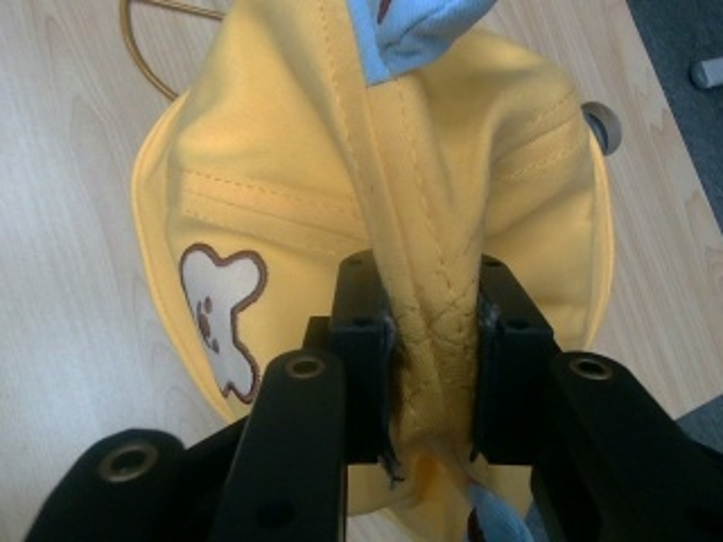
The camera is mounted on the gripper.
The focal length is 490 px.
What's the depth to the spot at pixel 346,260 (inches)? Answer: The camera is 4.3in from the spot at pixel 346,260.
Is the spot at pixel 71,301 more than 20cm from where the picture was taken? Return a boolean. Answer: true
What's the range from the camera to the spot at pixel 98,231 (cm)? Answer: 32.3cm.
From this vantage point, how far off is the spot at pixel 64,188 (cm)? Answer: It's 32.2cm away.
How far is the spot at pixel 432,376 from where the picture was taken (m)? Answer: Its depth is about 0.087m.
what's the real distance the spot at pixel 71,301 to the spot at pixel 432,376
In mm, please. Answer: Approximately 300mm.
